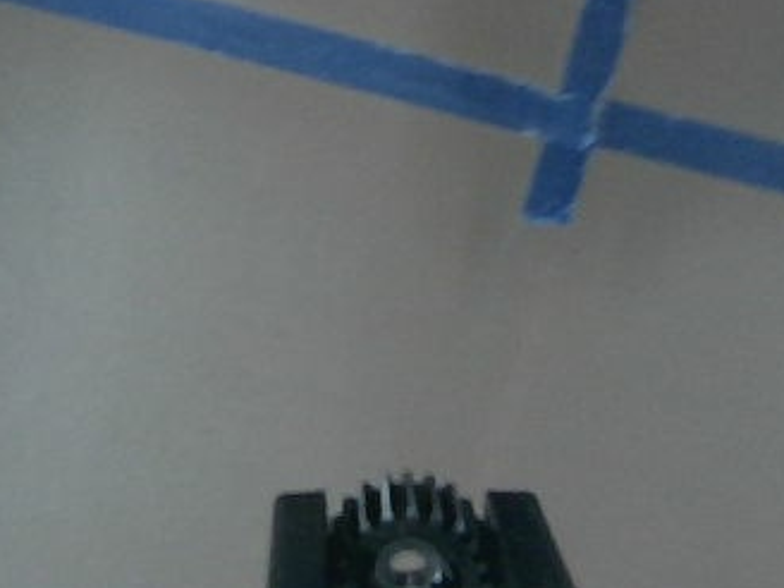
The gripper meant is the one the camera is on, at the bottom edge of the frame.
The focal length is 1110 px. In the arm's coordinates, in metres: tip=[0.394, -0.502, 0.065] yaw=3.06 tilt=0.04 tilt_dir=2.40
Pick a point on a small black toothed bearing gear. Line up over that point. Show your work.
Small black toothed bearing gear: at (405, 543)
Where the gripper would land: (404, 562)
Gap right in the image ~ -0.001 m
Gap up in the image ~ 0.009 m
Image right, in the arm's axes = (cos(yaw), sin(yaw)) = (cos(3.06), sin(3.06)) = (-0.997, 0.082)
Image up, in the arm's axes = (-sin(yaw), cos(yaw)) = (-0.082, -0.997)
Move = gap right * image right + gap up * image up = -0.001 * (-0.997, 0.082) + 0.009 * (-0.082, -0.997) = (0.000, -0.009) m
Target = tip + move = (0.394, -0.502) + (0.000, -0.009) = (0.394, -0.511) m
Length of the move = sqrt(0.000**2 + (-0.009)**2) = 0.009 m
Lined up before the move (within 0.02 m)? 0.009 < 0.02, so yes
